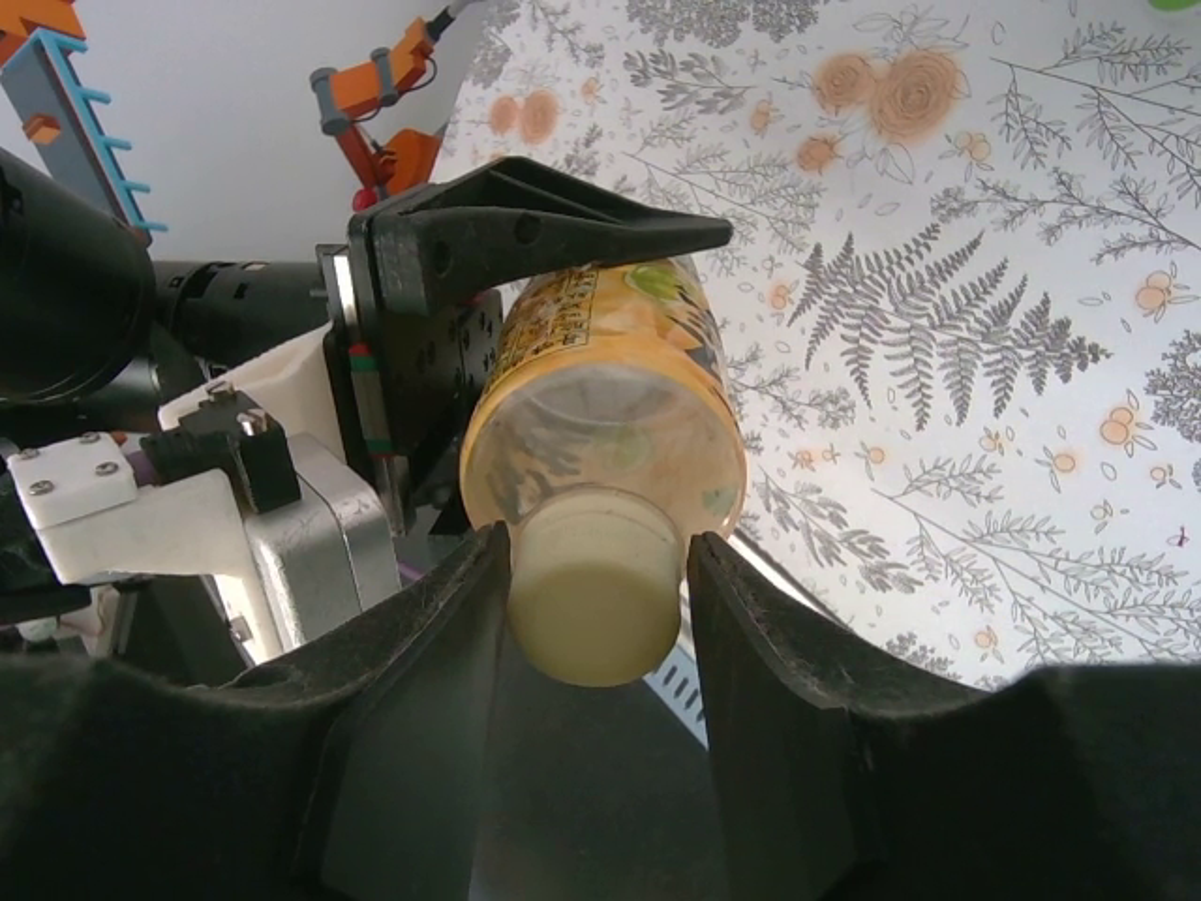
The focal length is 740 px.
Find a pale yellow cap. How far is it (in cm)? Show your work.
Position in the image: (597, 554)
Edge pixels: (590, 686), (601, 489)
Apparent size = sqrt((601 - 590)^2 + (686 - 489)^2) = 197 px
True size ≈ 3.6 cm
Distance from the camera = focal length * true size / apparent size = 740 * 3.6 / 197 = 13.5 cm
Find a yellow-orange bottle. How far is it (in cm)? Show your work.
Position in the image: (603, 445)
Edge pixels: (467, 504), (742, 444)
Apparent size = sqrt((742 - 467)^2 + (504 - 444)^2) = 281 px
True size ≈ 6.2 cm
Distance from the camera = focal length * true size / apparent size = 740 * 6.2 / 281 = 16.3 cm
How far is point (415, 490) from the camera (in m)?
0.210
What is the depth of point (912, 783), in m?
0.048
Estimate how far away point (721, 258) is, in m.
0.460
